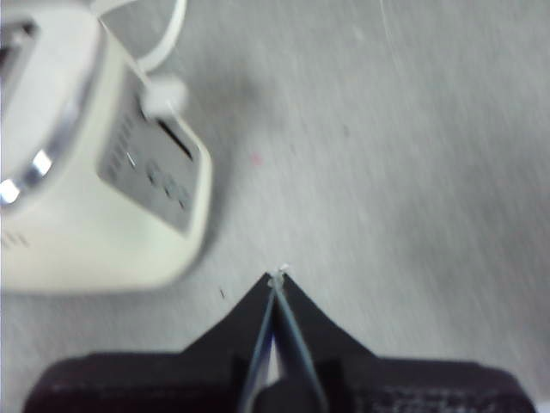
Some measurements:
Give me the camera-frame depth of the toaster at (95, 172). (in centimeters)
Approximately 21.9 centimeters.
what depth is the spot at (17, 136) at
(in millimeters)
Approximately 203 millimeters.
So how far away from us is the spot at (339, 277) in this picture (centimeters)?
Approximately 30.9 centimeters.
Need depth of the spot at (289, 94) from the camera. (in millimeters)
Roughly 396 millimeters from the viewpoint.
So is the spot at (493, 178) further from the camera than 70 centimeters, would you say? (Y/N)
N.
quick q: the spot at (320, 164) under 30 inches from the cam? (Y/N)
Y.
